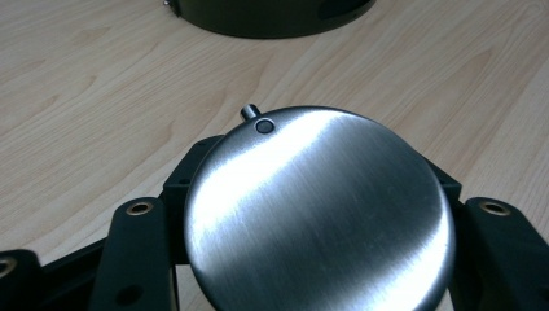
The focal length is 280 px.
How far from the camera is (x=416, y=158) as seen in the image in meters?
0.074

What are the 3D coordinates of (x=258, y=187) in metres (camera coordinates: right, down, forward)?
(-0.004, 0.008, 0.073)

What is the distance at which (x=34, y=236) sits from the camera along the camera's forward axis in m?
0.162

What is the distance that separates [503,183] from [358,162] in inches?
6.14

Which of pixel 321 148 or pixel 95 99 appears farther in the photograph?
pixel 95 99

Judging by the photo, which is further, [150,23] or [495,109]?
[150,23]

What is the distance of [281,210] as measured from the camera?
69mm

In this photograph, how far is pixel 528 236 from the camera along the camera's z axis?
63 millimetres

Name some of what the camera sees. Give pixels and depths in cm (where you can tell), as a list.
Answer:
- small knob (250,112)
- brushed steel lid (317,214): 6.8 cm

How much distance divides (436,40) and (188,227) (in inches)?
11.10

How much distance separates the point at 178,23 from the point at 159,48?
0.137 feet

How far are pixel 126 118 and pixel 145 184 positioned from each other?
2.54 inches

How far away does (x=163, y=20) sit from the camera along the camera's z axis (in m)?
0.290

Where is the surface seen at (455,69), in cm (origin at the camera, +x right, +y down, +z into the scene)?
(15.1, -7.2, 23.4)

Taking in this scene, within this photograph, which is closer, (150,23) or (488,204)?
(488,204)

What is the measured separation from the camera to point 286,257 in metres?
0.063

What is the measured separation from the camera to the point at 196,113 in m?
0.214

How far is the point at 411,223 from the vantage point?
0.065 meters
